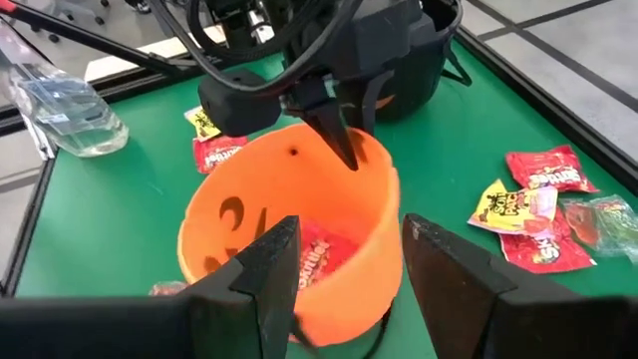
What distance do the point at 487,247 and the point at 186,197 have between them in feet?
1.23

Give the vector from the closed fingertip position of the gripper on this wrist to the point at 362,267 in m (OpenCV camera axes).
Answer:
(0.016, 0.036, 0.087)

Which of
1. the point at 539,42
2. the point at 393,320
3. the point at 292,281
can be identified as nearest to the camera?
the point at 292,281

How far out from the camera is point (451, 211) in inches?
14.67

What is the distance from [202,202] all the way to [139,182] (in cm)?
26.9

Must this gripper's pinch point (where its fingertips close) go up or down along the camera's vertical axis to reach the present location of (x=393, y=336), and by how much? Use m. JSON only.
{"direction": "down", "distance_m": 0.130}

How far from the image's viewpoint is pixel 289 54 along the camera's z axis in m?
0.24

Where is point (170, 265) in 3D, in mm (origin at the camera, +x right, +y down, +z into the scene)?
(-174, 102, 380)

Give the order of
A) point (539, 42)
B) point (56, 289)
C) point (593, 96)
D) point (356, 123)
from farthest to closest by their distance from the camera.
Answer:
point (539, 42), point (593, 96), point (56, 289), point (356, 123)

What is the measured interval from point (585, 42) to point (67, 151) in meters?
2.45

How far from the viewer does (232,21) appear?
566 mm

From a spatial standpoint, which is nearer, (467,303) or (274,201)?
(467,303)

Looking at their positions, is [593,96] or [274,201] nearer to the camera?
[274,201]

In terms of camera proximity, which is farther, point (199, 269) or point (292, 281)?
point (199, 269)

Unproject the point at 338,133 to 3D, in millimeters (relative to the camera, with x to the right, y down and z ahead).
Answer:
(16, -35, 252)

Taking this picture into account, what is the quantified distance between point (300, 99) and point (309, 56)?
4.0cm

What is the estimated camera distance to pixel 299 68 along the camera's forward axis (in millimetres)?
197

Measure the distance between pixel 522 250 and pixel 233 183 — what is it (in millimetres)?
292

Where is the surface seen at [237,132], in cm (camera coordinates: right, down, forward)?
(-5.2, -3.0, 21.1)

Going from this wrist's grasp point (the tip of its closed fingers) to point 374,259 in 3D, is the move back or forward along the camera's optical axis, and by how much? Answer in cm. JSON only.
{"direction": "forward", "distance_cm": 9.4}

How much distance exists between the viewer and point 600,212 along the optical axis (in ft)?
1.09

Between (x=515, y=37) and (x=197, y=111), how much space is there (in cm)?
212.9

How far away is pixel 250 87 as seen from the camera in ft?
0.66

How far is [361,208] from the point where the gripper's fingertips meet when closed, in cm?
22.2

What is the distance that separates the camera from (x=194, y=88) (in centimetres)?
59.4

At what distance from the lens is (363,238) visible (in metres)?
0.34

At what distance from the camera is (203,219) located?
25.7 cm
